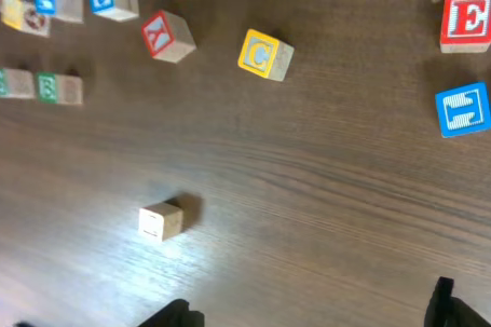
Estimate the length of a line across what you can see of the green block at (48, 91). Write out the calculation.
True size ~ 3.2 cm
Opposite edges: (48, 72), (48, 103)
Apparent size = 103 - 72 = 31 px
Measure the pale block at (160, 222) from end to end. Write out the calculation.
True size ~ 4.2 cm
Opposite edges: (139, 222), (181, 222)
Apparent size = 181 - 139 = 42 px
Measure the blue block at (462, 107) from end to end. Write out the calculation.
True size ~ 3.0 cm
Opposite edges: (459, 87), (468, 133)
Apparent size = sqrt((468 - 459)**2 + (133 - 87)**2) = 47 px
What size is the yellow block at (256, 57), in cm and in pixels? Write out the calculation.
True size ~ 2.9 cm
Opposite edges: (251, 71), (265, 35)
Apparent size = sqrt((265 - 251)**2 + (71 - 35)**2) = 39 px
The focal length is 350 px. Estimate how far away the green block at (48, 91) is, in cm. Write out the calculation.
Depth = focal length * true size / apparent size = 350 * 3.2 / 31 = 36.1 cm
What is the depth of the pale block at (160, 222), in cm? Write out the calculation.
Depth = focal length * true size / apparent size = 350 * 4.2 / 42 = 35.0 cm
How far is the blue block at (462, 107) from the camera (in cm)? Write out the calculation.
Depth = focal length * true size / apparent size = 350 * 3.0 / 47 = 22.3 cm
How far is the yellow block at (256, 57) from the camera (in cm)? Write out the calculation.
Depth = focal length * true size / apparent size = 350 * 2.9 / 39 = 26.0 cm
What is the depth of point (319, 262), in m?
0.325
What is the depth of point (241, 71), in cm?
31.9
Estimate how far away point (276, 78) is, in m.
0.294
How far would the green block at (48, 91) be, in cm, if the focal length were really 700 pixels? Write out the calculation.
Depth = focal length * true size / apparent size = 700 * 3.2 / 31 = 72.3 cm
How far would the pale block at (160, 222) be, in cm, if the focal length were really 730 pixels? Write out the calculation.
Depth = focal length * true size / apparent size = 730 * 4.2 / 42 = 73.0 cm
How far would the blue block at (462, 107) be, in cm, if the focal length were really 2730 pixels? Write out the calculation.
Depth = focal length * true size / apparent size = 2730 * 3.0 / 47 = 174.3 cm
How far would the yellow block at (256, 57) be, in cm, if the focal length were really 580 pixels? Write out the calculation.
Depth = focal length * true size / apparent size = 580 * 2.9 / 39 = 43.1 cm
